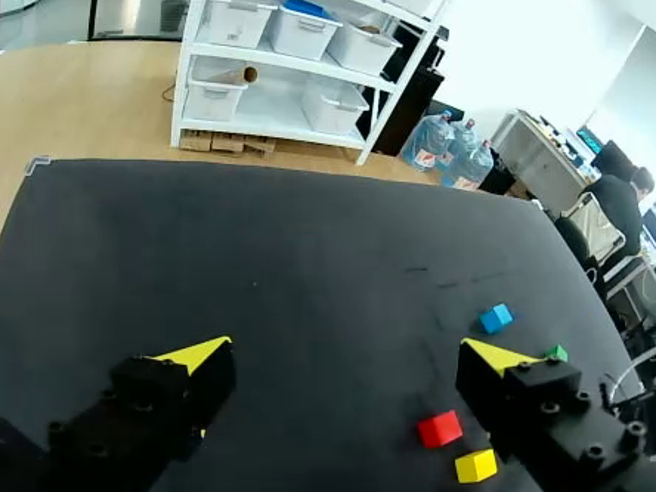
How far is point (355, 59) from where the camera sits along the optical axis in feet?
4.379

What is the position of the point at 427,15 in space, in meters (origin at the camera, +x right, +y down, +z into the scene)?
(0.515, -1.219, 1.253)

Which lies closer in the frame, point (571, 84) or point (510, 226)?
point (510, 226)

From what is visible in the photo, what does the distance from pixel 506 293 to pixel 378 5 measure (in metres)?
1.317

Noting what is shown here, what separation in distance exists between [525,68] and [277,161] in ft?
7.472

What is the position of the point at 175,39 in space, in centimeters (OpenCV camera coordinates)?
(-148.2, -191.3, 219.4)

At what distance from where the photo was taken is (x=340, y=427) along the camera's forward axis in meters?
0.251

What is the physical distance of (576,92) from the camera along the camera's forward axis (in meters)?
2.109

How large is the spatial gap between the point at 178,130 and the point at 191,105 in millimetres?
148

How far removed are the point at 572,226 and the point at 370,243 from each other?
1.580 meters

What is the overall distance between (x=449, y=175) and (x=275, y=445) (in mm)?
2149

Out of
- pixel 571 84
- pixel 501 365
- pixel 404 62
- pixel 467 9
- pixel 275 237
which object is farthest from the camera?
pixel 571 84

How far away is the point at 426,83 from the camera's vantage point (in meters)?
1.638

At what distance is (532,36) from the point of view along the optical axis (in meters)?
1.726

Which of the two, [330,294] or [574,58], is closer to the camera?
[330,294]

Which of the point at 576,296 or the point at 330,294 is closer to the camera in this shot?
the point at 330,294

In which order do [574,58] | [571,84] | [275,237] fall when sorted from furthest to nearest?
[571,84], [574,58], [275,237]

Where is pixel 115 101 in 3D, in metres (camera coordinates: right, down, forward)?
(-1.359, -0.884, 1.472)

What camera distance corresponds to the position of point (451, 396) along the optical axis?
305mm

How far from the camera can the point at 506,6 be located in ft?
5.095

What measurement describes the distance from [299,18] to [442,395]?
1.412 metres

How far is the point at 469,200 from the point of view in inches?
24.21

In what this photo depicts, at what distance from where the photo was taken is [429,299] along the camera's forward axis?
391 mm
